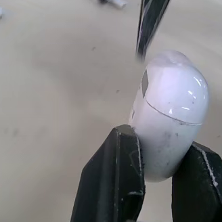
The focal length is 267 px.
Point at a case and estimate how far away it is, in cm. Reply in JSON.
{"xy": [170, 116], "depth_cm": 7.5}
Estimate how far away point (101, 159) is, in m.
0.071
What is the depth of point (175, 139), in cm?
7.8
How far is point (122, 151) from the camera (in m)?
0.071
